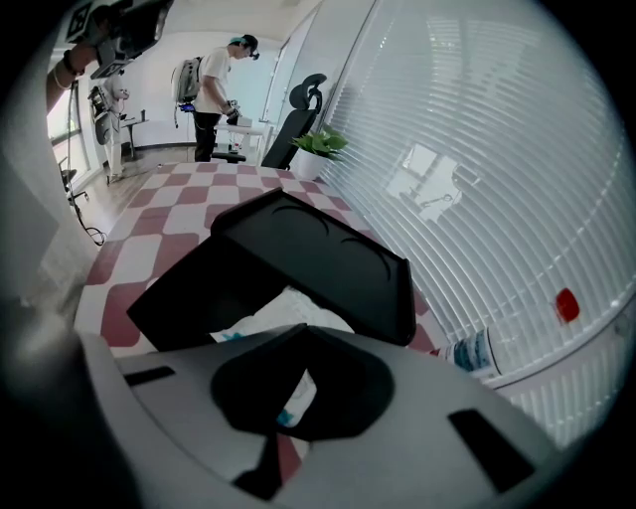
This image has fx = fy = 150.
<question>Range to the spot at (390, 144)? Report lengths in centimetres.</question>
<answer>36.9</answer>
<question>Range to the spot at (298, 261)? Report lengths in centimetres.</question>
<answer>16.4</answer>
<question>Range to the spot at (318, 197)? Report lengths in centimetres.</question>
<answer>47.3</answer>
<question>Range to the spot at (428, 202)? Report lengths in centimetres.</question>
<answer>30.4</answer>
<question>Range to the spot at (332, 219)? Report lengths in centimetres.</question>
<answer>23.9</answer>
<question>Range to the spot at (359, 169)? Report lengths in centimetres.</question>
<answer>49.4</answer>
